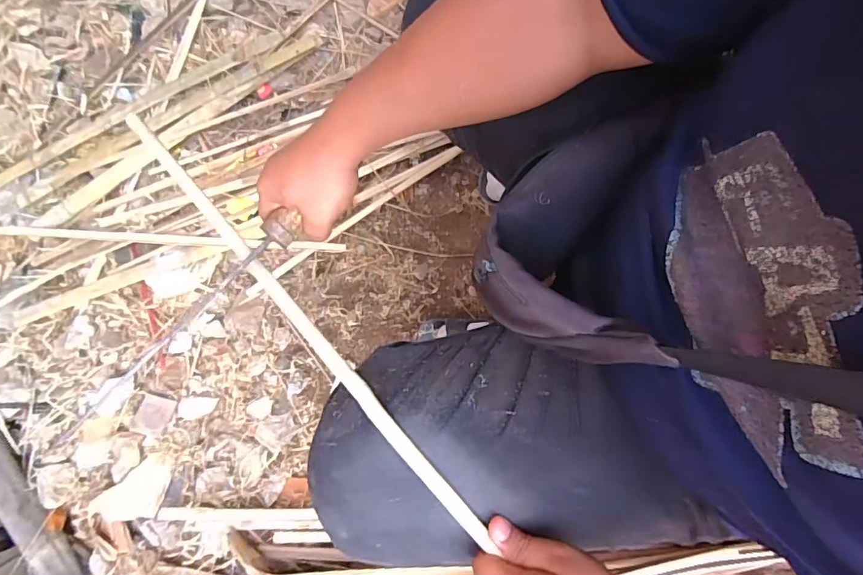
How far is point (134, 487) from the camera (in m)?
0.681
